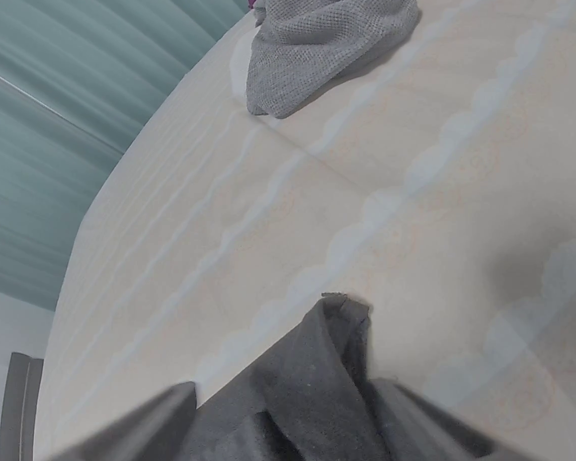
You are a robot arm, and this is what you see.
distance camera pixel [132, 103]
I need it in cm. roughly 113.9cm
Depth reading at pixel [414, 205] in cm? roughly 11.4cm
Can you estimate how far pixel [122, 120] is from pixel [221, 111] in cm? roughly 120.1cm
